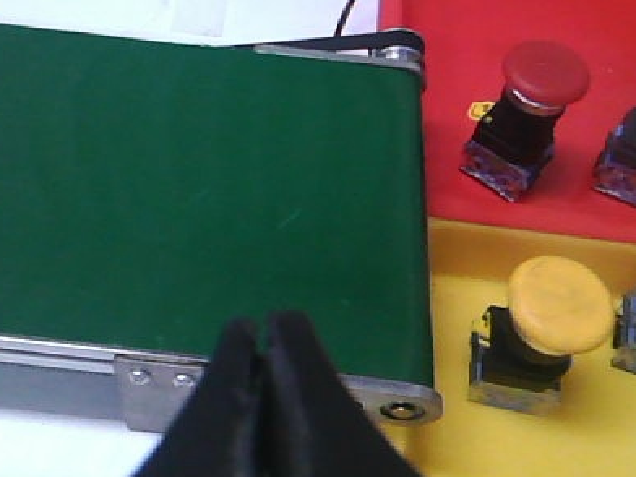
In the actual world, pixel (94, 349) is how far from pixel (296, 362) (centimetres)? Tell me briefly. Somewhere around 19.4 cm.
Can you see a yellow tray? Yep
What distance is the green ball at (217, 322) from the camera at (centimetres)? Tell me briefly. I can't find the green ball in this picture.
